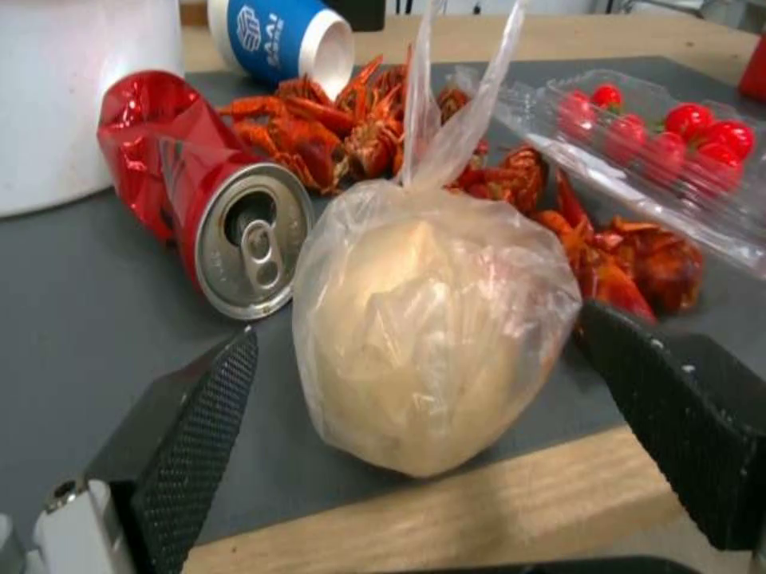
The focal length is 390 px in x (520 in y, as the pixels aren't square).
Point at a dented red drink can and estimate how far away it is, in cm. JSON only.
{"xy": [235, 212], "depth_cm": 15.2}
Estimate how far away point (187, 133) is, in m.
0.189
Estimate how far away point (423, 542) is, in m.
0.114
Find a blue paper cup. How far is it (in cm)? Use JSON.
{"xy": [275, 41], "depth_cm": 32.4}
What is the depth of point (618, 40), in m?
0.620
